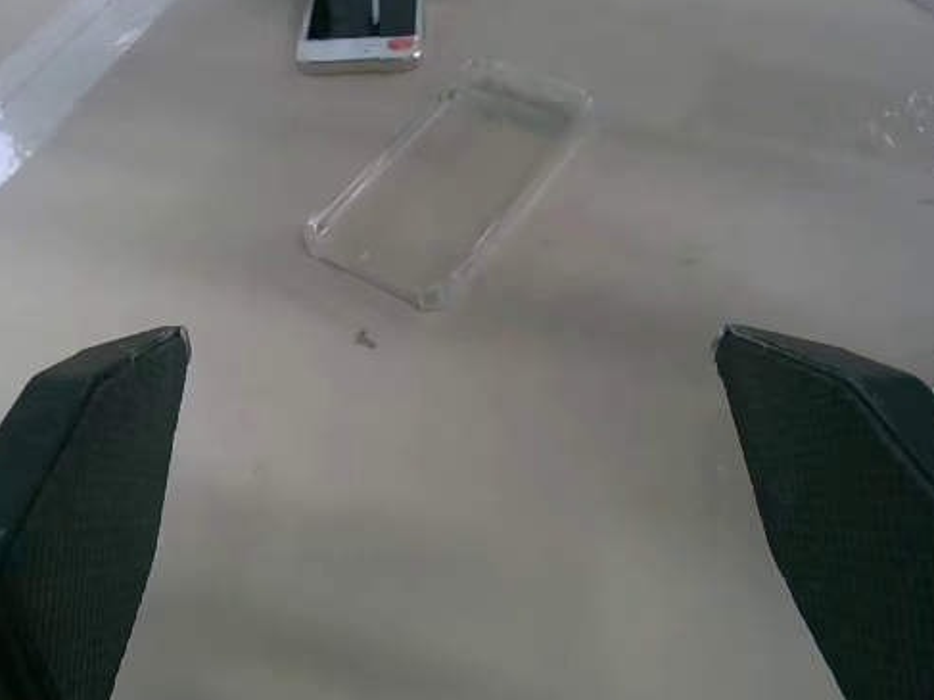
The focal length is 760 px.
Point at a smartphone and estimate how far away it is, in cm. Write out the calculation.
Location: (365, 10)
Edges: (311, 0), (422, 0)
Span in the image = 422 - 311 = 111 px
Physical span ~ 4.8 cm
Distance = focal length * physical span / span in the image = 760 * 4.8 / 111 = 32.9 cm
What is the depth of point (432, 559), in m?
0.161
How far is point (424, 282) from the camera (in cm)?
23.1
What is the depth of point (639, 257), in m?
0.236
